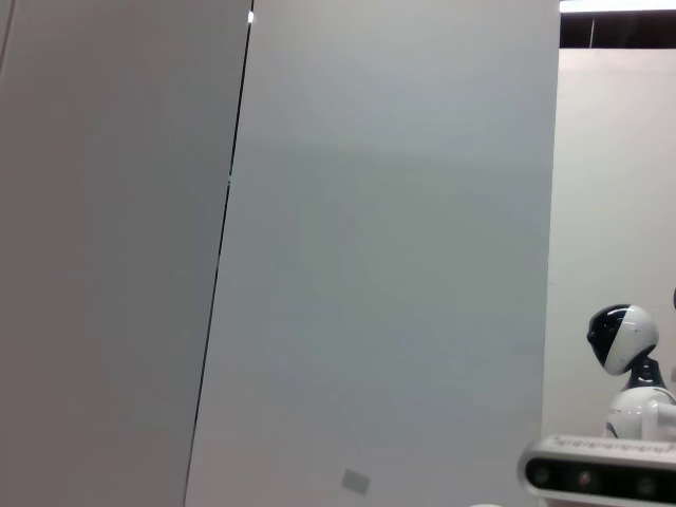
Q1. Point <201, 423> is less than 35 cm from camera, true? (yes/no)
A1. No

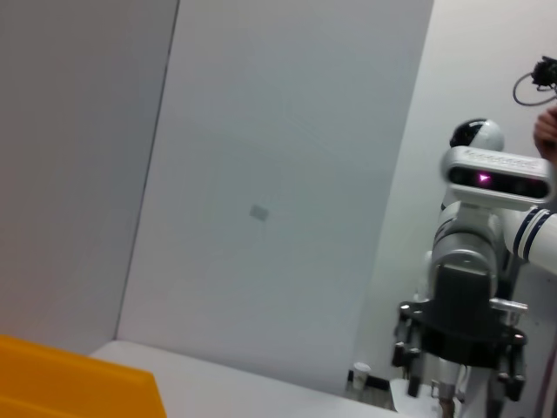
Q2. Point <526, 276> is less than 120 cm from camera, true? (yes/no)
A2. No

